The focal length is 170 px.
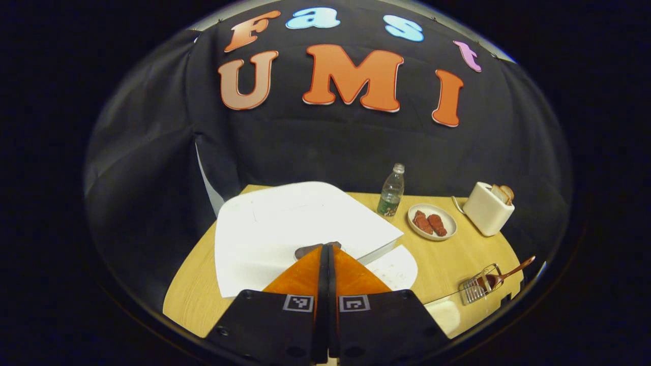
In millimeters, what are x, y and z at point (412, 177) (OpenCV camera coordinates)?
(387, -36, 655)

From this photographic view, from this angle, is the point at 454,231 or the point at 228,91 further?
the point at 228,91

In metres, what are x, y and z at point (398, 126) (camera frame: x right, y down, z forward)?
(0.281, -0.254, 0.544)

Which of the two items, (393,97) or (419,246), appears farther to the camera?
(393,97)

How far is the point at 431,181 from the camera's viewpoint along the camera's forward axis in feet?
2.14

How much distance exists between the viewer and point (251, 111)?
580 millimetres

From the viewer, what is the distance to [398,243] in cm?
40.2

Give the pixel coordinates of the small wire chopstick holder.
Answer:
(475, 288)

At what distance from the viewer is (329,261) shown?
0.368 ft

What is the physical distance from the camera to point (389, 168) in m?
0.65

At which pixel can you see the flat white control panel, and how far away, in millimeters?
[394,269], 145 millimeters

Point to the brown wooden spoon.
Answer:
[524, 264]

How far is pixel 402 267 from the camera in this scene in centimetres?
14.6

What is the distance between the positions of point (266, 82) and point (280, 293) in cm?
70.6

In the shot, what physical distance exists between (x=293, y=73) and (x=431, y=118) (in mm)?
570

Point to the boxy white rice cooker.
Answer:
(285,223)

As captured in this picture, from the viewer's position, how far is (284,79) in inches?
18.82

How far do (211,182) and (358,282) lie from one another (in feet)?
3.31

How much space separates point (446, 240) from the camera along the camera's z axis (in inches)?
15.06

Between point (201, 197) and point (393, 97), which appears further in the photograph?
point (201, 197)

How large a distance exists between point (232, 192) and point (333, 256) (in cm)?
99.4
